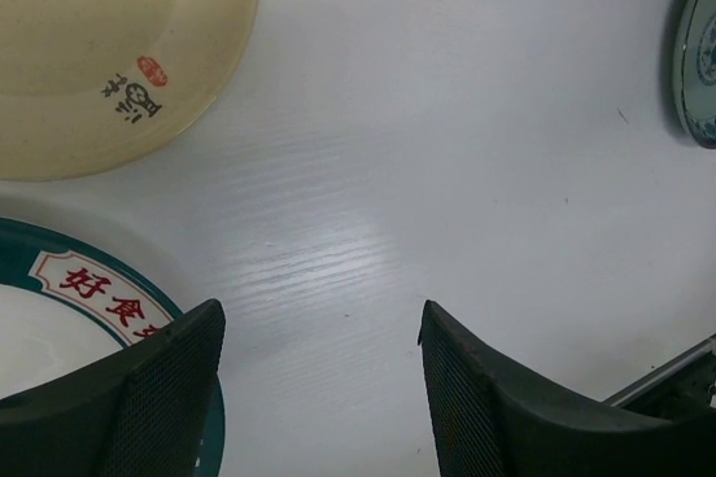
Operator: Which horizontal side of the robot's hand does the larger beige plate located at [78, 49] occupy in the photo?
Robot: left
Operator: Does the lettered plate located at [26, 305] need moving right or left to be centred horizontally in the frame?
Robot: right
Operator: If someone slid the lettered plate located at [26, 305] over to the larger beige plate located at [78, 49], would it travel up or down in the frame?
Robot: up
